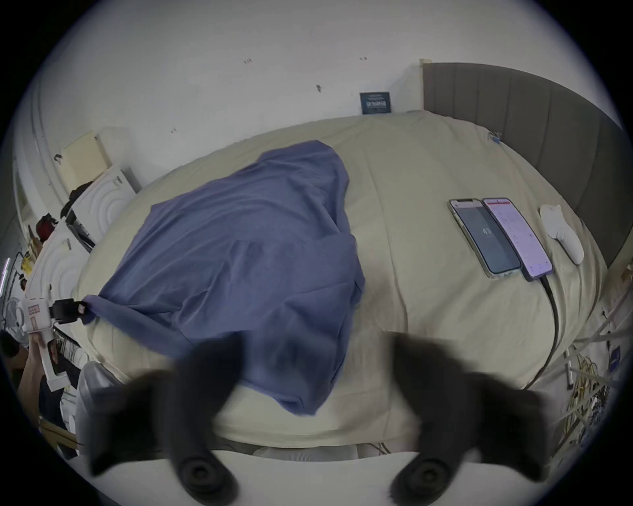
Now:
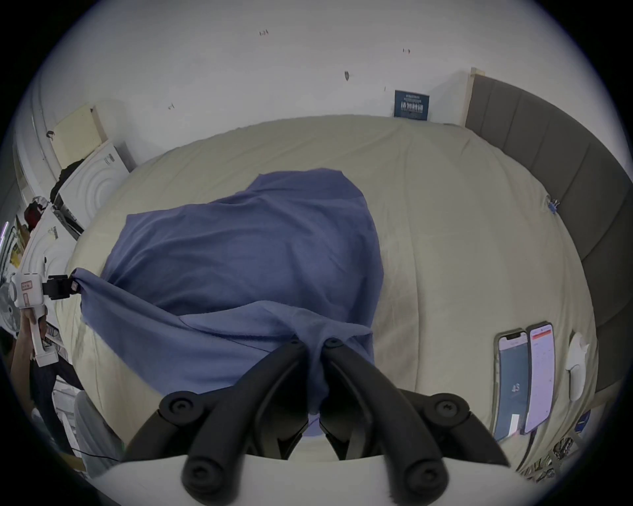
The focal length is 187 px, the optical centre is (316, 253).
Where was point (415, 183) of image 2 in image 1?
[369, 143]
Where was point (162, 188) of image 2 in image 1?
[182, 183]
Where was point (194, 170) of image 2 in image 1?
[208, 168]
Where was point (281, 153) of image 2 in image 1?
[275, 145]
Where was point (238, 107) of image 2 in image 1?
[235, 125]
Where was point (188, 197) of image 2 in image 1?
[209, 180]
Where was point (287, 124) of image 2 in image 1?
[277, 131]
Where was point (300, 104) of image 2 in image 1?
[286, 116]
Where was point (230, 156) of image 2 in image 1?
[237, 155]
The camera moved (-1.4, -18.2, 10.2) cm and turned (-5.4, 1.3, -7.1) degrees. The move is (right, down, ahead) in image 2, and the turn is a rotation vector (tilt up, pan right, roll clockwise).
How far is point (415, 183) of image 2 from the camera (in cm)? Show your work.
Match in image 1: (369, 143)
Lens distortion: too large to triangulate
Estimated depth ~ 29.4 cm
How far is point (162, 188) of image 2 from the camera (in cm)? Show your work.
Match in image 1: (182, 183)
Lens distortion: too large to triangulate
Estimated depth ~ 42.8 cm
